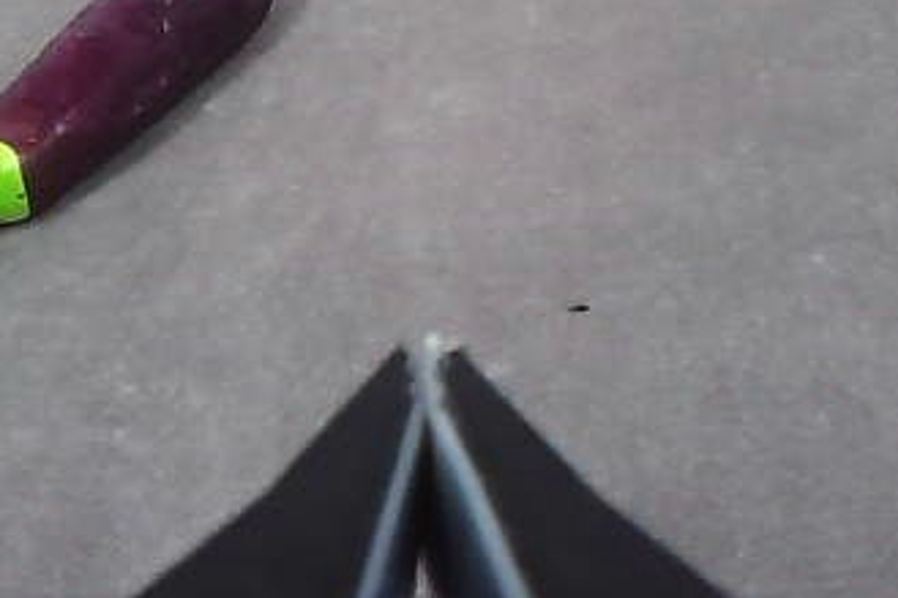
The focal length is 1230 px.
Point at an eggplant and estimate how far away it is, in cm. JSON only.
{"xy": [186, 4], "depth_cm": 38.7}
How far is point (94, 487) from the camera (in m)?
0.268
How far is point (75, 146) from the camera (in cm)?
35.1
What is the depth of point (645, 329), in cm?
30.4
